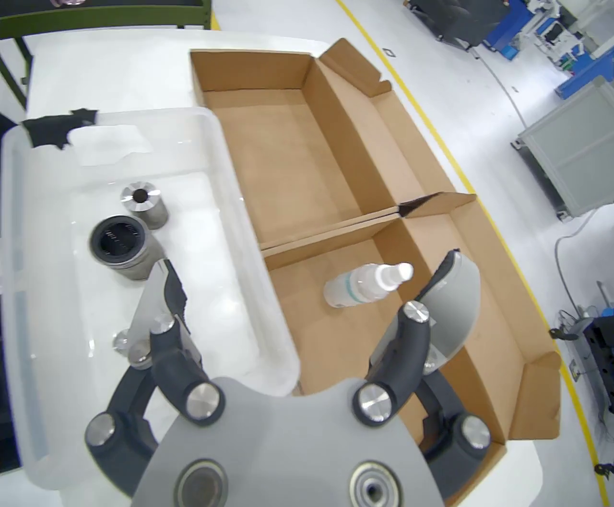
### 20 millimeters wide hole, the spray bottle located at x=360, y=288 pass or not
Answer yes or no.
no

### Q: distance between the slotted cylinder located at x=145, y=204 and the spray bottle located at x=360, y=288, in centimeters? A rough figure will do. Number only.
24

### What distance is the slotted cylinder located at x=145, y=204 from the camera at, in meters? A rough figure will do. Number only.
0.24

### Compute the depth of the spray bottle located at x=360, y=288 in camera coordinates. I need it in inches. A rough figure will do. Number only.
9

